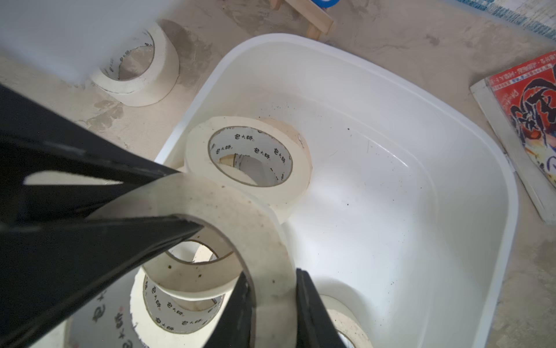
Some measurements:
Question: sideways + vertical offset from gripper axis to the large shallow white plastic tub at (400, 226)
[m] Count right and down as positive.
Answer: +0.173, +0.096

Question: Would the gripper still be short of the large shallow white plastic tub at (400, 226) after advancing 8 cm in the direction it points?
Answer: yep

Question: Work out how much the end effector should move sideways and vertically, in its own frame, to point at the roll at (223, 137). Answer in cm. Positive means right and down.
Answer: -5.5, -2.8

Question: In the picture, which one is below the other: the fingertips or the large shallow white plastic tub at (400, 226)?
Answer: the fingertips

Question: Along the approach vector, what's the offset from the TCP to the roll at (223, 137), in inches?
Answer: 5.2

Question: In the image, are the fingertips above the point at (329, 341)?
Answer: yep

